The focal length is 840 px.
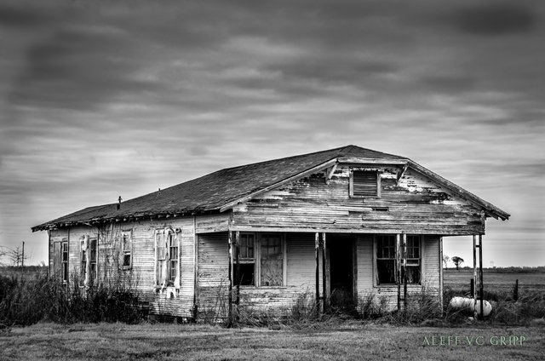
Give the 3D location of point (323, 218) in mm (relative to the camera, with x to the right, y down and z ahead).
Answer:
(1470, 1099, 24312)

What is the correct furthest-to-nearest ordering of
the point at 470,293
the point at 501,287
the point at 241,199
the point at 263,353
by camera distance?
the point at 501,287, the point at 470,293, the point at 241,199, the point at 263,353

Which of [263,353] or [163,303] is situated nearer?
[263,353]

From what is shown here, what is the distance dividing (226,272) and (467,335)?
744 cm

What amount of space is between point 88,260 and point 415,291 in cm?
1240

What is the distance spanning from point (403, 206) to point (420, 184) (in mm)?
996

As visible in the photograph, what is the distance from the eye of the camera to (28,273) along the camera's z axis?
26.0 metres

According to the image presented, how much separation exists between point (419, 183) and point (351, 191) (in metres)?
2.56

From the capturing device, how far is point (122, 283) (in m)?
27.8

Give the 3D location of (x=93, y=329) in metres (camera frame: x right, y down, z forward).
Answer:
(-4.50, 3.75, 21.05)

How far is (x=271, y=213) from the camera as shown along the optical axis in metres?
23.6

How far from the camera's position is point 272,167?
27766 mm

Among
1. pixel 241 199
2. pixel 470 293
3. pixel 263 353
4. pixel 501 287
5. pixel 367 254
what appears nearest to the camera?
pixel 263 353

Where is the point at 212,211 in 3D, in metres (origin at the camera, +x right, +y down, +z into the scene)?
(-1.66, 0.86, 23.19)

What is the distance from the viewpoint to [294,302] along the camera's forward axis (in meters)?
25.0

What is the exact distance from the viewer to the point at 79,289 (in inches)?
948

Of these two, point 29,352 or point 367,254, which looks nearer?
point 29,352

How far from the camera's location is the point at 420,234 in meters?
26.1

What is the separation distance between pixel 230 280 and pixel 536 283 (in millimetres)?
47835

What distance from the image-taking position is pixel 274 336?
1944cm

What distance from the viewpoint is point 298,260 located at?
2558 cm

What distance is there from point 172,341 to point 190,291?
252 inches

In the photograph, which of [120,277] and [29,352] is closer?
[29,352]
